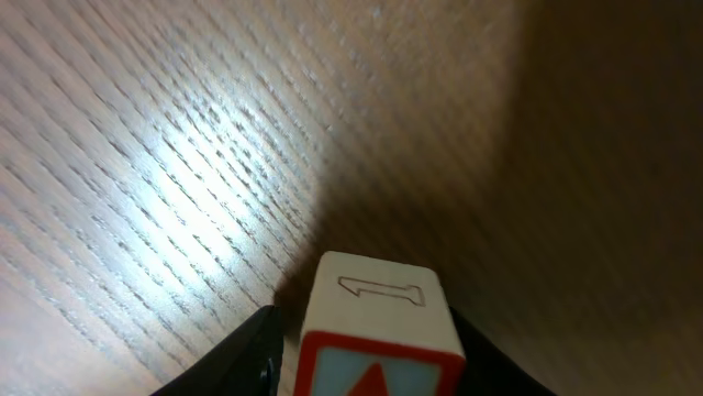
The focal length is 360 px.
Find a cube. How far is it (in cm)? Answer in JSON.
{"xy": [381, 350], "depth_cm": 6.3}
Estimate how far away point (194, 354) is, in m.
0.106
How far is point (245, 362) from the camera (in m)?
0.068
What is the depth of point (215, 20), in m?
0.076
